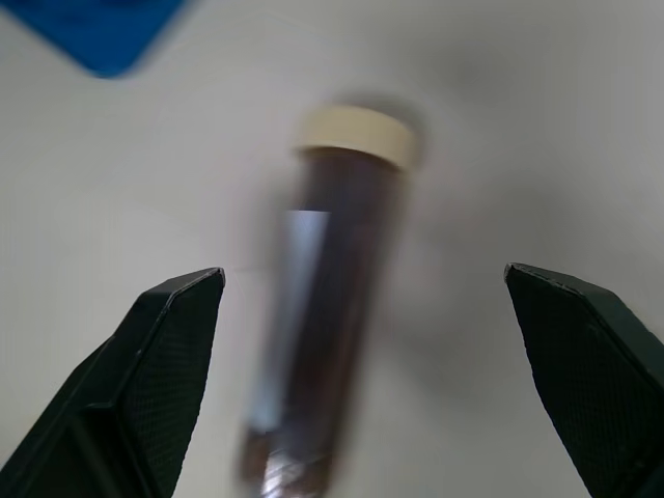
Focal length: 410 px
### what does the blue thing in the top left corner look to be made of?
It looks like smooth plastic.

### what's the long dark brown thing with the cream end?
a capped tube or vial

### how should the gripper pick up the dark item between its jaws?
Close gently around the middle of its body and avoid twisting the cap.

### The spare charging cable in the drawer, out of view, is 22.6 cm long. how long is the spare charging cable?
The spare charging cable is 22.6 cm long.

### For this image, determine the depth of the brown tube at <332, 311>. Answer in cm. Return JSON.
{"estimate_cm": 11.6}

